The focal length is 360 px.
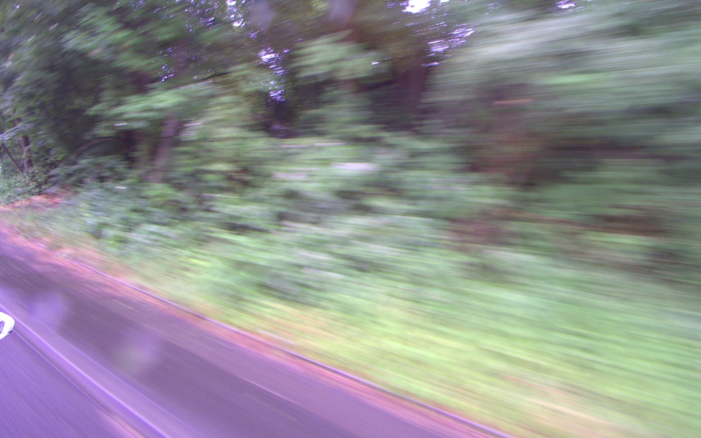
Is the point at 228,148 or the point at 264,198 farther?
the point at 264,198

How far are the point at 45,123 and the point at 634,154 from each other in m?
13.0

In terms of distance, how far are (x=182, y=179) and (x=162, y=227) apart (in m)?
1.08

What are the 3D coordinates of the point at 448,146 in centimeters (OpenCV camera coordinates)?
(137, -112, 512)

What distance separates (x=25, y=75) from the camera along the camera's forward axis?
291 inches

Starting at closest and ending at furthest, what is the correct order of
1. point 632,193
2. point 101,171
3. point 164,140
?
1. point 632,193
2. point 164,140
3. point 101,171

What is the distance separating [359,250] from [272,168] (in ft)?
8.16

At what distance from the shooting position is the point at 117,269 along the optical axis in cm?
581

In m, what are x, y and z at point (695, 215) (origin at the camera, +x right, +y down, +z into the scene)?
(3.69, -0.14, 3.87)

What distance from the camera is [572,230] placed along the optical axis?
14.9 ft

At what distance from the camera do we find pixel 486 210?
468 centimetres

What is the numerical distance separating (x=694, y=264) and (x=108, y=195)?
10839mm

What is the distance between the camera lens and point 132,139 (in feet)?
36.6

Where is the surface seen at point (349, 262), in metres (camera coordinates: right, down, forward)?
(-0.03, 0.41, 4.54)

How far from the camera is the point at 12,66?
23.7 feet

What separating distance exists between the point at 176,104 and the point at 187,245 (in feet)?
7.47

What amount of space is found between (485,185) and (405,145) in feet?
4.12

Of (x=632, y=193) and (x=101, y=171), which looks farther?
(x=101, y=171)

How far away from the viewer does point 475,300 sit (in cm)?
431

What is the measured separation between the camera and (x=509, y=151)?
511cm

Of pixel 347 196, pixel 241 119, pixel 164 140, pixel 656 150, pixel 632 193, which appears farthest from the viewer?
pixel 164 140

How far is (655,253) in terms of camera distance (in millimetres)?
4096

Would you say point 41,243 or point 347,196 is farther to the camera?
point 41,243
